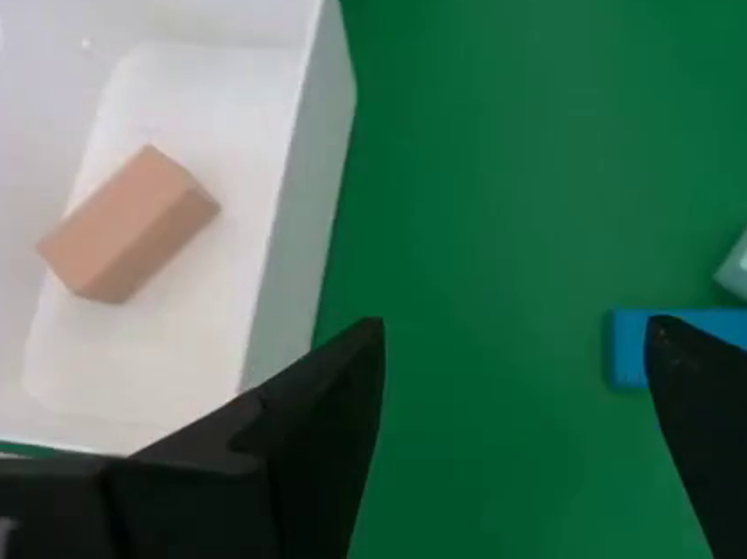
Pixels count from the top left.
fingertip-to-white tray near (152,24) displacement: 0.153 metres left, 0.057 metres up, 0.188 metres forward
jaw alignment to the mid-table blocks: 0.055 metres right, 0.060 metres down
claw tip to the tan block distance: 0.182 metres
tool tip to the mid-table blocks along axis: 0.094 metres
